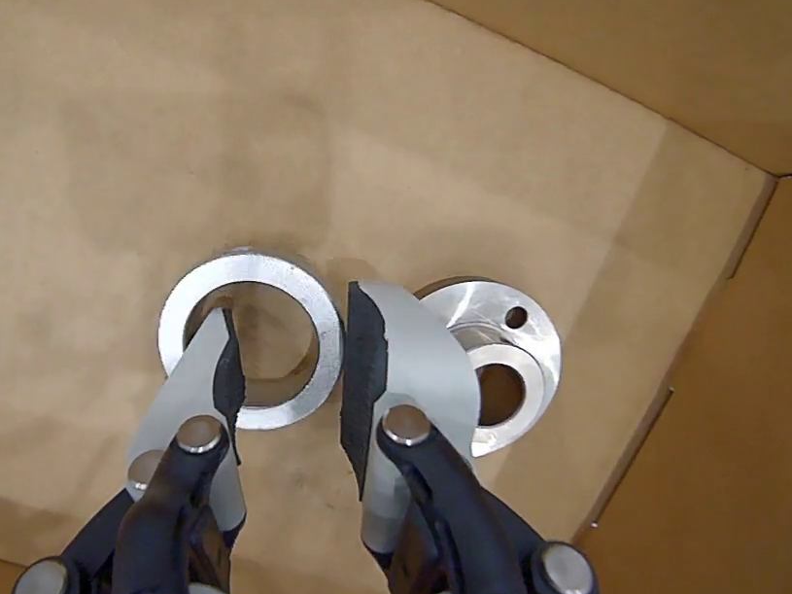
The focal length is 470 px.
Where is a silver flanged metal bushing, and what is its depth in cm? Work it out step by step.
Pixel: (509, 339)
Endpoints: (475, 279), (527, 430)
Apparent span = √((527 − 475)² + (430 − 279)²) = 160 px
Physical span ≈ 4.3 cm
Distance from the camera = focal length × physical span ÷ apparent span = 470 × 4.3 ÷ 160 = 12.6 cm
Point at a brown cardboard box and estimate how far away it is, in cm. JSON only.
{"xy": [26, 80], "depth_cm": 11.8}
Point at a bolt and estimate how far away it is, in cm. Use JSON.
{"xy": [406, 425], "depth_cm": 8.5}
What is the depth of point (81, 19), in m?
0.115
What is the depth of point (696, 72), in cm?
10.4
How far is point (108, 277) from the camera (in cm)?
13.4
